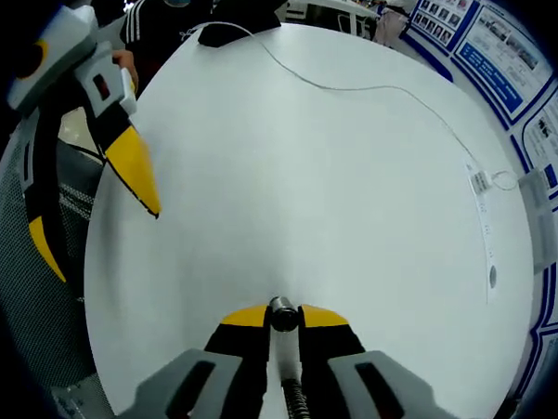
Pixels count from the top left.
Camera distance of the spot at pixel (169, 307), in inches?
Approximately 5.3in.
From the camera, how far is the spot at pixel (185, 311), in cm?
About 13.4cm from the camera.
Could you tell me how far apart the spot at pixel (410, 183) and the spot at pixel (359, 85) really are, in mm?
Roughly 188mm.
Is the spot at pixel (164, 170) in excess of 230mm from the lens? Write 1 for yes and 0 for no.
0
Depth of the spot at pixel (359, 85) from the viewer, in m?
About 0.260m.
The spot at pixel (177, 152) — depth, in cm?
I'd say 18.5cm.
